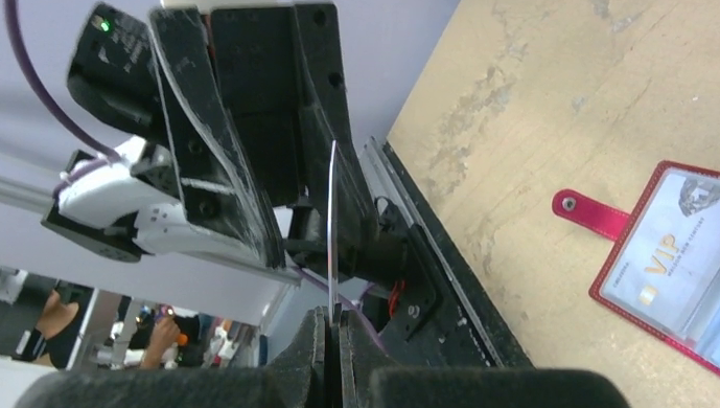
the surface at column 392, row 323 camera distance (cm) = 54
the surface at column 109, row 208 camera distance (cm) = 45
the surface at column 419, row 345 camera distance (cm) = 48
the surface at column 374, row 249 camera distance (cm) = 53
the surface at column 382, row 133 camera distance (cm) = 79
